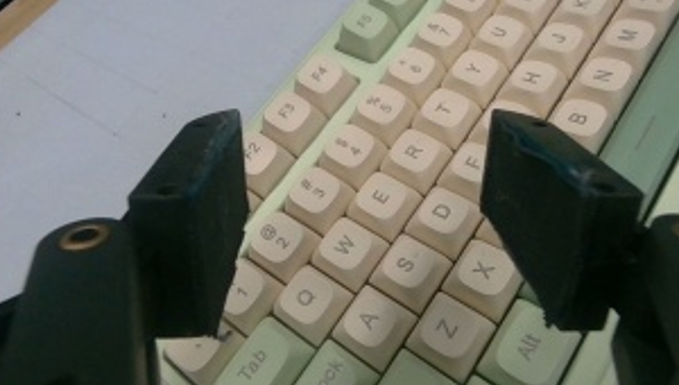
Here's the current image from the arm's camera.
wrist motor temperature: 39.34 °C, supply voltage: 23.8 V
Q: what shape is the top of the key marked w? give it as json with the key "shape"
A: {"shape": "rounded square"}
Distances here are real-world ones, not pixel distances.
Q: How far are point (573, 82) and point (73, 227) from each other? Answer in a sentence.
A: They're about 14.8 cm apart.
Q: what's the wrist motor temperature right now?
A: the wrist motor is at 39.34 °C.
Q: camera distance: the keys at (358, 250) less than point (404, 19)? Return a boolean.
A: True
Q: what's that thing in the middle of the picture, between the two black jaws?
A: it's a keyboard with cream and green keys.
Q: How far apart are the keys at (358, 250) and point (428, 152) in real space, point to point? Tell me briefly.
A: Around 3.9 cm.
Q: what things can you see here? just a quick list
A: a keyboard, two black gripper jaws, a pale surface
